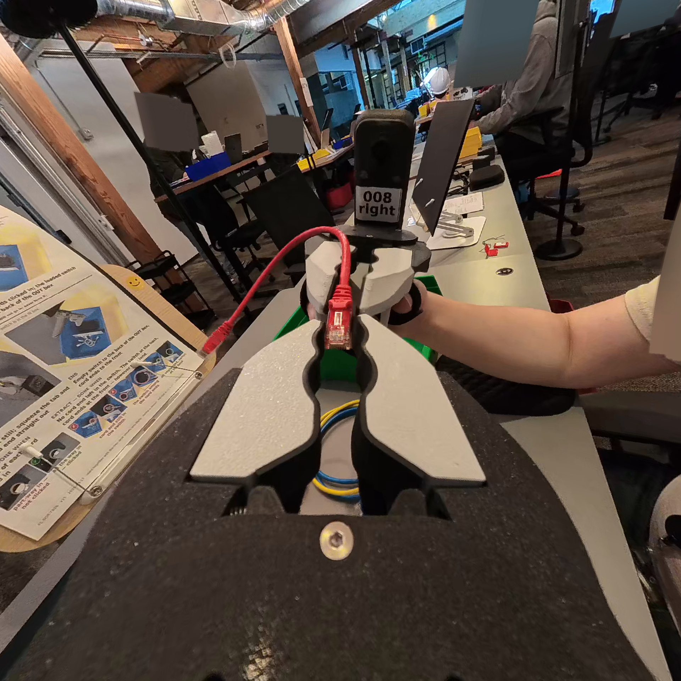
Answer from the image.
Q1. Tell me: the point at x=24, y=667 or the point at x=610, y=126, which is nearer the camera?
A1. The point at x=24, y=667

Q2. Camera distance of the point at x=78, y=81?
A2. Approximately 3.87 metres

Q3. What's the depth of the point at x=181, y=487 in this frame?
A3. Approximately 0.06 metres

Q4. Work out how far the point at x=548, y=216 is from the camera's viewpoint.
A4. Approximately 2.22 metres

Q5. Let me know the depth of the point at x=576, y=472.
A5. Approximately 0.32 metres

Q6. what's the real distance the point at x=576, y=472 to the point at x=24, y=667
A6. Approximately 0.44 metres

Q7. Tell me the distance from the viewpoint to the point at x=89, y=183.
A7. Approximately 2.34 metres

